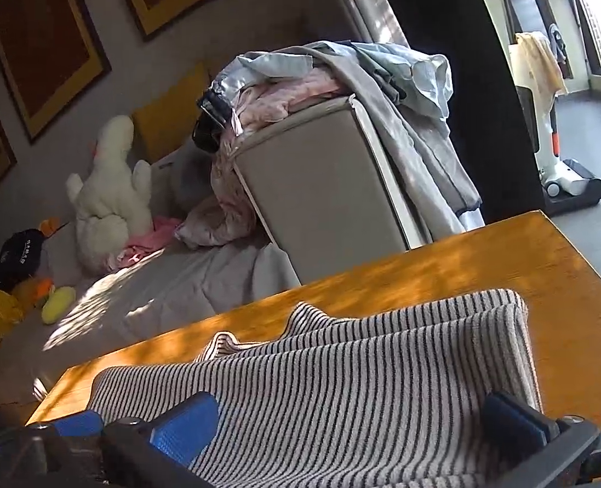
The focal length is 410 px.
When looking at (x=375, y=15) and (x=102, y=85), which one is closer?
(x=375, y=15)

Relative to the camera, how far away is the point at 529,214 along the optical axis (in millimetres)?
292

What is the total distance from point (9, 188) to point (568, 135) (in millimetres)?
3314

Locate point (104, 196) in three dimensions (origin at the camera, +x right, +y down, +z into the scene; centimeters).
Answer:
(-74.5, -19.8, 142.5)

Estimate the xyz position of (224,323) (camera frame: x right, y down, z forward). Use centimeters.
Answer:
(-7.1, 7.2, 36.9)

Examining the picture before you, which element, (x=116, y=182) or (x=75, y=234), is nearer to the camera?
(x=116, y=182)

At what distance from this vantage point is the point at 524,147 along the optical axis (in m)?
1.057

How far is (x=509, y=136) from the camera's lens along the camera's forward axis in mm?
1044

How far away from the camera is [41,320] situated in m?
1.349

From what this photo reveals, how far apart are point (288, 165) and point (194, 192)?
70.0 centimetres

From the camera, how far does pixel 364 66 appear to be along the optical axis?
0.764 meters

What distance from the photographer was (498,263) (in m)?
0.253

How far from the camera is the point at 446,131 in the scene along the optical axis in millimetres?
920

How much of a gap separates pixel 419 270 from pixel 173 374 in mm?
189

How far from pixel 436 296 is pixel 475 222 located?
856 mm

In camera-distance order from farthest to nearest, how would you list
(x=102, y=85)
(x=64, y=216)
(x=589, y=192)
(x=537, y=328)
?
(x=64, y=216) > (x=102, y=85) > (x=589, y=192) > (x=537, y=328)

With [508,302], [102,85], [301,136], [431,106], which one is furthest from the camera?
[102,85]

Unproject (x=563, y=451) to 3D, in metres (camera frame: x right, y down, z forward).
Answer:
(0.053, 0.041, 0.063)

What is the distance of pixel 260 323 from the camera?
33.6 cm

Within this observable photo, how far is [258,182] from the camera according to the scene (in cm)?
72.3

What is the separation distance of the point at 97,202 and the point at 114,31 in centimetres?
77.4

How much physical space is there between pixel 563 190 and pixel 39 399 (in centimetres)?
206.8

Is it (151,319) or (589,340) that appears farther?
(151,319)
